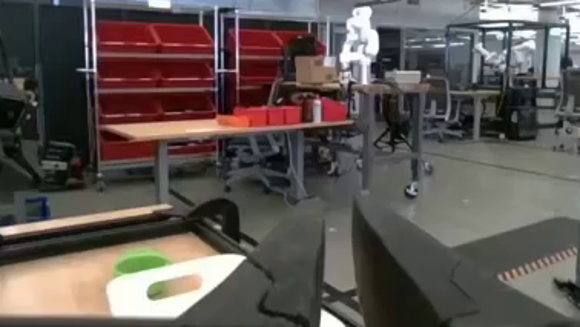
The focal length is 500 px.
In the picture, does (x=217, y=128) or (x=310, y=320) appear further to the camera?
(x=217, y=128)

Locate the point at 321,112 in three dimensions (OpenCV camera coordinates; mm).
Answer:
(237, -390, 3767)

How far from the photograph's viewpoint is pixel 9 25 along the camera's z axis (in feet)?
12.47

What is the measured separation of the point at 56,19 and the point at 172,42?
0.94 m

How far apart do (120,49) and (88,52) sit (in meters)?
0.25

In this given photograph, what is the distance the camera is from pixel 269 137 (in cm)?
445.1

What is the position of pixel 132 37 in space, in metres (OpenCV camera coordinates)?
(-1.311, -1.050, 4.059)

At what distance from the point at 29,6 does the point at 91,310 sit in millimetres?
4031

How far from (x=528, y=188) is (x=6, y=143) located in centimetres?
450.4

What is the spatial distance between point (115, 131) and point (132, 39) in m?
1.16

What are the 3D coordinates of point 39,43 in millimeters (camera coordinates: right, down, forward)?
(-2002, -955, 3870)

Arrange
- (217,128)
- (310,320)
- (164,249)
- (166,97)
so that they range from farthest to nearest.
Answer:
(166,97)
(217,128)
(164,249)
(310,320)

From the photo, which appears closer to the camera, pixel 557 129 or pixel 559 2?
pixel 559 2

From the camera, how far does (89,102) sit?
4004 millimetres

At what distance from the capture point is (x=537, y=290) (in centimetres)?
251.1

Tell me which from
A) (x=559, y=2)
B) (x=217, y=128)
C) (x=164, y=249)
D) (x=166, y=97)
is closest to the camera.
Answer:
(x=164, y=249)

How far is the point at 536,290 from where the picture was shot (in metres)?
2.51

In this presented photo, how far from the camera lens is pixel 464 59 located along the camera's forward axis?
6.03 meters

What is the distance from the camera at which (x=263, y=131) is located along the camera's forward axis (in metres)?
3.46

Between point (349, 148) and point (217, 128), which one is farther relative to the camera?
point (349, 148)

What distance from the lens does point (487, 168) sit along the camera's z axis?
16.847 feet

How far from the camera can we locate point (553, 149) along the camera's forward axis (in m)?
5.92

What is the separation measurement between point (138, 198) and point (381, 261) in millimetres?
3948
